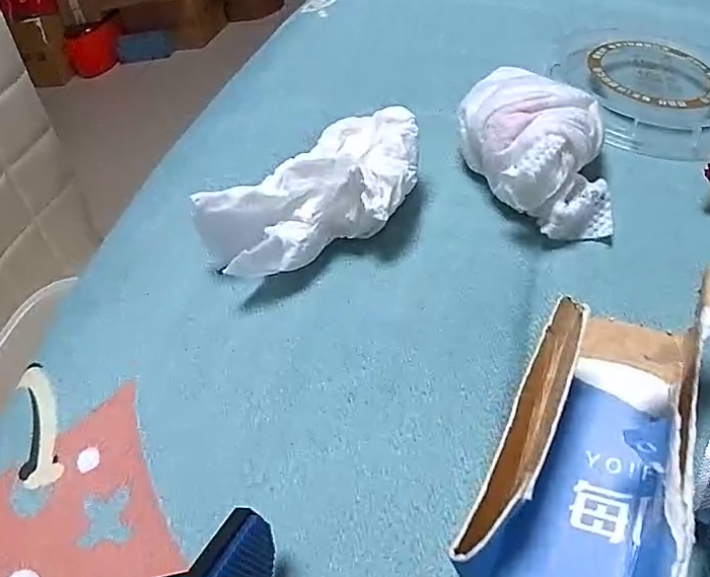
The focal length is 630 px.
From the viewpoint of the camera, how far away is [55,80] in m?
2.115

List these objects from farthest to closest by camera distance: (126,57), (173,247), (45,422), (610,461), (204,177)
(126,57) > (204,177) > (173,247) > (45,422) > (610,461)

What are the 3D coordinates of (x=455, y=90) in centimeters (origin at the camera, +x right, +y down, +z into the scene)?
(3.7, -7.8, 23.6)

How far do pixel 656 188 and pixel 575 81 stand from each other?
0.228 feet

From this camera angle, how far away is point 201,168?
0.227 meters

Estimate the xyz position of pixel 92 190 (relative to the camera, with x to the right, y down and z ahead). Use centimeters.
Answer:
(-72.4, -27.2, 158.5)

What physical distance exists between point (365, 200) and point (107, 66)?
89.81 inches

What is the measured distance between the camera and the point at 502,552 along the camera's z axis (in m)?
0.118

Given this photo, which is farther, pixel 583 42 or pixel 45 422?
pixel 583 42

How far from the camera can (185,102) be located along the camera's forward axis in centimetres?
180.1

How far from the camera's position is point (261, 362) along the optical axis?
162mm

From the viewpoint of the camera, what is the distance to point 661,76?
230 millimetres

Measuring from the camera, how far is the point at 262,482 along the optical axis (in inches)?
5.48

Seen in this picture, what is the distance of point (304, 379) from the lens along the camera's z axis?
0.512 feet

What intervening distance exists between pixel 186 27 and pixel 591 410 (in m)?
2.194

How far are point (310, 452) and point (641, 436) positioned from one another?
0.255ft

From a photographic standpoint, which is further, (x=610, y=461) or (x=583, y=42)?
(x=583, y=42)

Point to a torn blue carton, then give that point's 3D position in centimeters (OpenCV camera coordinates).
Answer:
(591, 511), at (5.0, 4.8, 12.1)
